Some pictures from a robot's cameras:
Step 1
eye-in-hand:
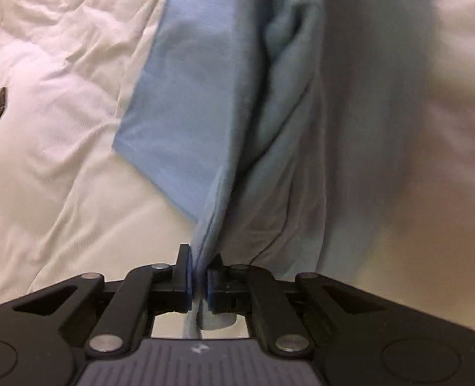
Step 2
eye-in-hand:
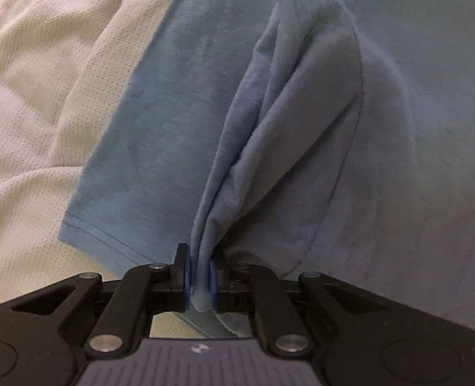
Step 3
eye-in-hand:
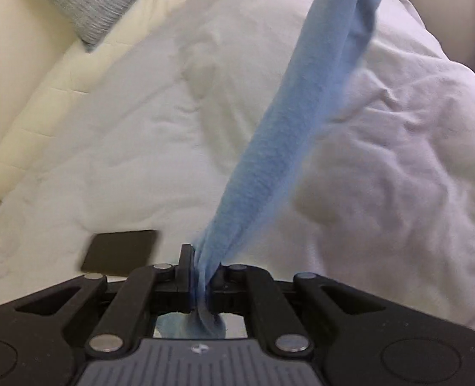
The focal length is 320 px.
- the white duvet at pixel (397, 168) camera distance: 293 millimetres
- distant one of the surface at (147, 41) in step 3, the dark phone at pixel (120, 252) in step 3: The surface at (147, 41) in step 3
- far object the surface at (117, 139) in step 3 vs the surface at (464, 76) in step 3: The surface at (117, 139) in step 3
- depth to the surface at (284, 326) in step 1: 68 millimetres
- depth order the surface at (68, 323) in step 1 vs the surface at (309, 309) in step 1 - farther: The surface at (309, 309) in step 1
